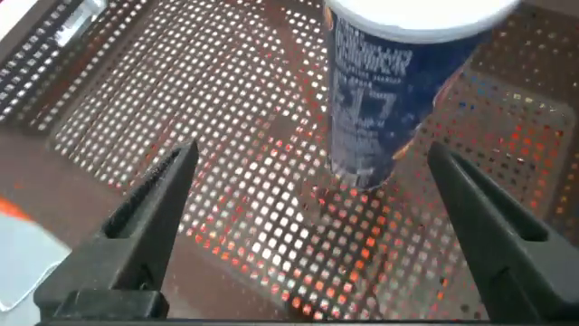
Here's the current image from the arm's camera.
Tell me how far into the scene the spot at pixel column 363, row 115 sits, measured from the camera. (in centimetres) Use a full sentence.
In camera coordinates, the spot at pixel column 363, row 115 has a depth of 15.8 centimetres.
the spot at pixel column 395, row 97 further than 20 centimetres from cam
No
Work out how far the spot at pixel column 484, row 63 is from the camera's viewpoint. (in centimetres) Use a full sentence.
Along the camera's viewing axis, the spot at pixel column 484, row 63 is 28.4 centimetres out.
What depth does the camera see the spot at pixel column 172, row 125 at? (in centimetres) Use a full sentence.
The spot at pixel column 172, row 125 sits 30.4 centimetres from the camera.
